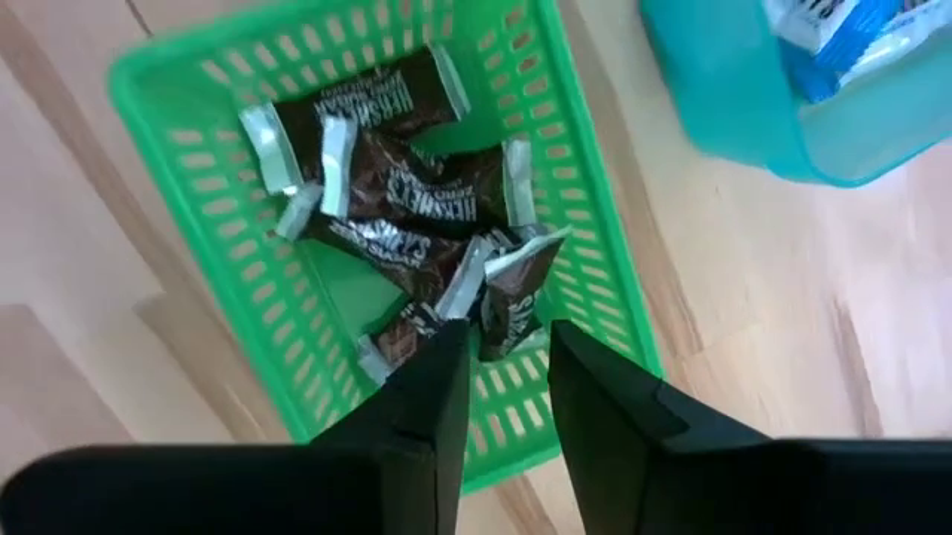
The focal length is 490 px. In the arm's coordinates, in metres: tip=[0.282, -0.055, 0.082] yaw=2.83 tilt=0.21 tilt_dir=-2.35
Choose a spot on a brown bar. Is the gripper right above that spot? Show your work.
Brown bar: at (513, 290)
Going straight down, the gripper lands at: (489, 288)
Gap right in the image: about 0.008 m
Gap up in the image: about -0.001 m
Image right, in the arm's axes = (cos(yaw), sin(yaw)) = (cos(2.83), sin(2.83)) = (-0.952, 0.307)
Image up, in the arm's axes = (-sin(yaw), cos(yaw)) = (-0.307, -0.952)
Move = gap right * image right + gap up * image up = 0.008 * (-0.952, 0.307) + (-0.001) * (-0.307, -0.952) = (-0.007, 0.003) m
Target = tip + move = (0.282, -0.055) + (-0.007, 0.003) = (0.275, -0.052) m
Distance to move = sqrt((-0.007)^2 + 0.003^2) = 0.008 m
Lined up (within 0.02 m)? 0.008 < 0.02, so yes
